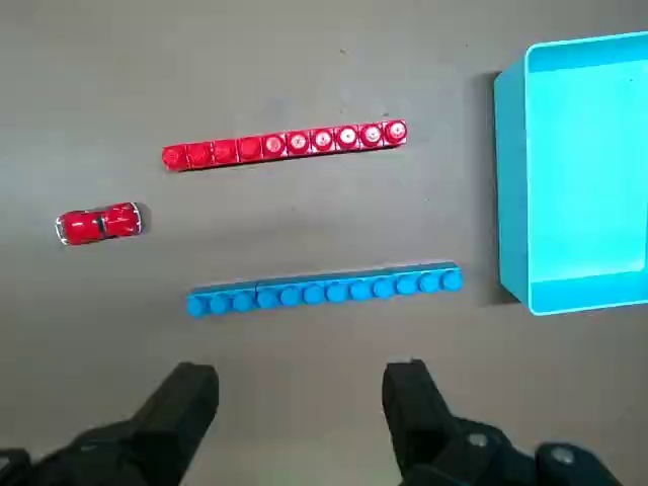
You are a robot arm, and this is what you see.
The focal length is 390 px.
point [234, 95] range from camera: 20.7 inches
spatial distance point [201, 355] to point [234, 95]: 15.0 inches
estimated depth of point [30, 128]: 20.8 inches
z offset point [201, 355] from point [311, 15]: 3.2 inches
